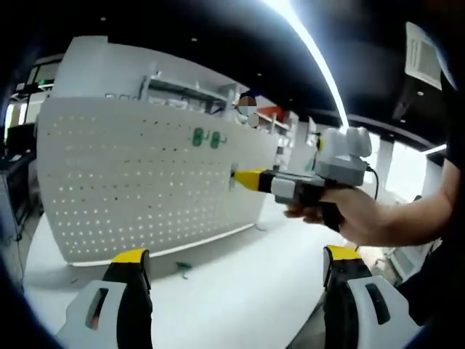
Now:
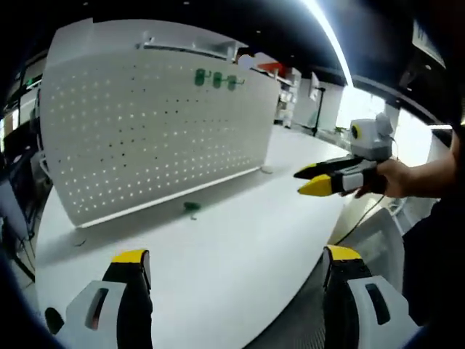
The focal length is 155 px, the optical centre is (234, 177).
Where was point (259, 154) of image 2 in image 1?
[254, 209]
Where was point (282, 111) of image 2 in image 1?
[279, 157]
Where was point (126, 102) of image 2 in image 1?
[123, 148]
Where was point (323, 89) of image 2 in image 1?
[320, 134]
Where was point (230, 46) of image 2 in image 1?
[232, 89]
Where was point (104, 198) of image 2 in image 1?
[95, 237]
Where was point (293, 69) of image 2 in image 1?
[290, 112]
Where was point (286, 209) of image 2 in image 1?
[278, 265]
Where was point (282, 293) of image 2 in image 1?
[270, 345]
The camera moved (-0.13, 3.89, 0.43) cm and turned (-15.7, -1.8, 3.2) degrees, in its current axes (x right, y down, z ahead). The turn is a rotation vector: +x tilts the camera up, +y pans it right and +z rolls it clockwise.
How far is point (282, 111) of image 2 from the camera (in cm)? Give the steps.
Same point in image 1: (279, 157)
Lens distortion: too large to triangulate
Estimated depth ≈ 389.8 cm
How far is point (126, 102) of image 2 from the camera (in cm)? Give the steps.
Same point in image 1: (123, 148)
Lens distortion: too large to triangulate
Estimated depth ≈ 21.6 cm
